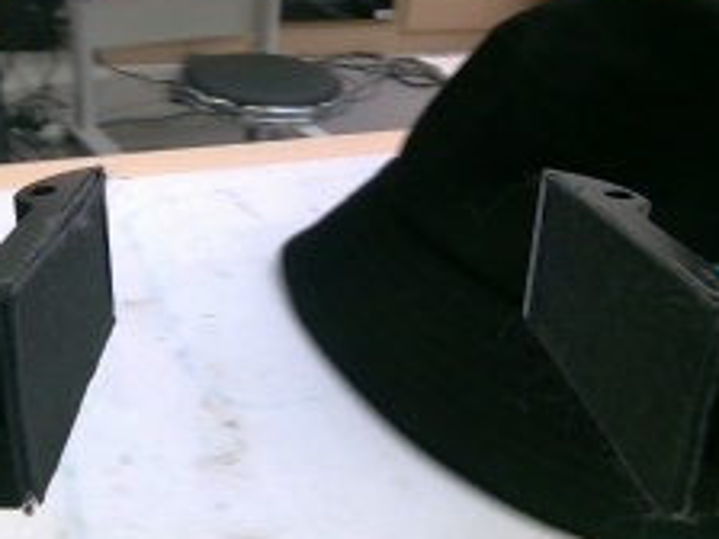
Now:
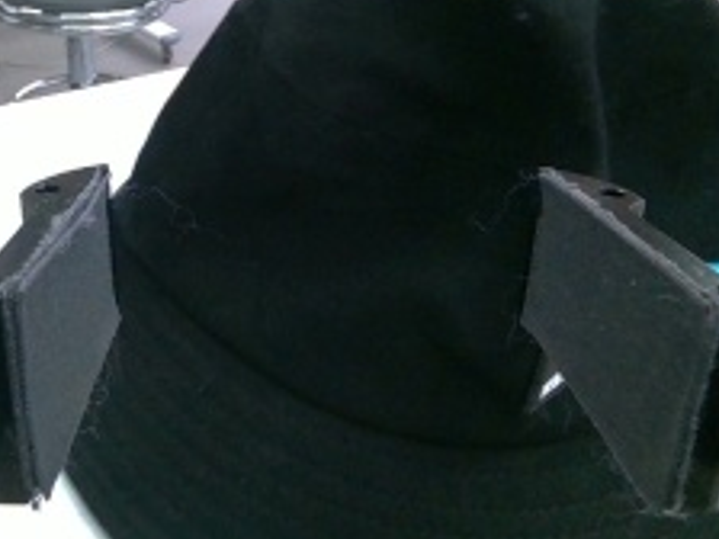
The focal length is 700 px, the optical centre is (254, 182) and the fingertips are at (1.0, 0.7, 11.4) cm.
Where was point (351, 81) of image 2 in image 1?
[584, 75]
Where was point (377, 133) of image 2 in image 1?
[602, 113]
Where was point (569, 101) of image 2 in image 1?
out of view
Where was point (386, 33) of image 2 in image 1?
[612, 41]
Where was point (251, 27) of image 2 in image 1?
[510, 41]
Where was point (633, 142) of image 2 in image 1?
out of view
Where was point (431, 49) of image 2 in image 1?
[647, 52]
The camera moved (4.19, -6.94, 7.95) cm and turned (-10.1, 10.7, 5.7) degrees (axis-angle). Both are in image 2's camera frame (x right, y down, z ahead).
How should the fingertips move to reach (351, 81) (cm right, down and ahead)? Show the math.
Match in image 1: (584, 75)
Lens distortion: small
Without the rotation = (584, 75) rotated by (10.1, -10.7, -5.7) degrees = (429, -70)
Shift in y = -70 - 81 = -151 px
Pixels from centre = -70 - 182 = -252 px
Depth = (focal length × move down - pixels from centre × move ahead) / shift = (700 × (-6.94) - (-252) × 7.95) / (-151) = (-4858 - (-2003.4)) / (-151) = -2854.6 / (-151) = 18.9 cm
Right of the camera = (x - centre x) × depth / focal length = (351 - 254) × 18.9 / 700 = 2.6 cm
Down from the camera = (y - centre y) × depth / focal length = (81 - 182) × 18.9 / 700 = -2.7 cm
From the fingertips = (right, down, depth) - fingertips = (2.6, -2.7, 18.9) - (1.0, 0.7, 11.4) = (1.6, -3.4, 7.5) cm
Would closing now pinch that exact spot? no
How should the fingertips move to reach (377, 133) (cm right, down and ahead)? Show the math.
Match in image 1: (602, 113)
Lens distortion: small
Without the rotation = (602, 113) rotated by (10.1, -10.7, -5.7) degrees = (446, -33)
Shift in y = -33 - 133 = -166 px
Pixels from centre = -33 - 182 = -215 px
Depth = (focal length × move down - pixels from centre × move ahead) / shift = (700 × (-6.94) - (-215) × 7.95) / (-166) = (-4858 - (-1709.25)) / (-166) = -3148.75 / (-166) = 19.0 cm
Right of the camera = (x - centre x) × depth / focal length = (377 - 254) × 19.0 / 700 = 3.3 cm
Down from the camera = (y - centre y) × depth / focal length = (133 - 182) × 19.0 / 700 = -1.3 cm
From the fingertips = (right, down, depth) - fingertips = (3.3, -1.3, 19.0) - (1.0, 0.7, 11.4) = (2.3, -2.0, 7.6) cm
Would closing now pinch that exact spot? no
